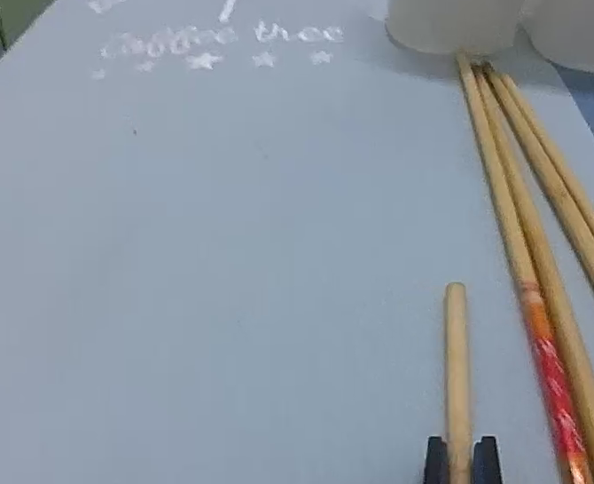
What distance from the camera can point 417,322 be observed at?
0.15 m

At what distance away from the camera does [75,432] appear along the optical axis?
0.13 meters

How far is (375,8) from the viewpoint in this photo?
28.9 centimetres

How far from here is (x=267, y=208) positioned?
18.2cm

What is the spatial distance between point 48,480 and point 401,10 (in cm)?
24.0

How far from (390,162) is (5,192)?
0.16 metres

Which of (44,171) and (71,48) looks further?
(71,48)

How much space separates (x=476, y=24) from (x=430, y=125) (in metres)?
0.07

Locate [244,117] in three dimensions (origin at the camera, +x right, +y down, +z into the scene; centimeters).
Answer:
(-2.3, -5.0, 21.9)

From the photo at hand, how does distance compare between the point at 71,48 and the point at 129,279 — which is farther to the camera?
the point at 71,48

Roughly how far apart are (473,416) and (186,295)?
0.291ft

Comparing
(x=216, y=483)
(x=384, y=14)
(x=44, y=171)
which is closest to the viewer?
(x=216, y=483)

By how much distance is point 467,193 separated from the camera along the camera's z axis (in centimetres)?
18.3

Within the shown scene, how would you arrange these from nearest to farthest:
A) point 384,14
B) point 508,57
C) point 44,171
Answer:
point 44,171 → point 508,57 → point 384,14

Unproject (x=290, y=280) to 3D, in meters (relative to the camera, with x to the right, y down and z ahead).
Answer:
(-0.002, 0.011, 0.161)

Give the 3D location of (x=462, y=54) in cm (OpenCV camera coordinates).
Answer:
(7.5, -9.3, 24.6)

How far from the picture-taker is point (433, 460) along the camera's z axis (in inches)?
4.14

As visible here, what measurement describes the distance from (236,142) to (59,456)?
0.13 meters

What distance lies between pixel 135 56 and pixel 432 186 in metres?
0.18

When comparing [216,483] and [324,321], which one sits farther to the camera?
[324,321]

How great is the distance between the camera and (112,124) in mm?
225

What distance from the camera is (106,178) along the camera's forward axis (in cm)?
20.1

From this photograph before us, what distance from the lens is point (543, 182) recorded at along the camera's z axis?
18.4 centimetres
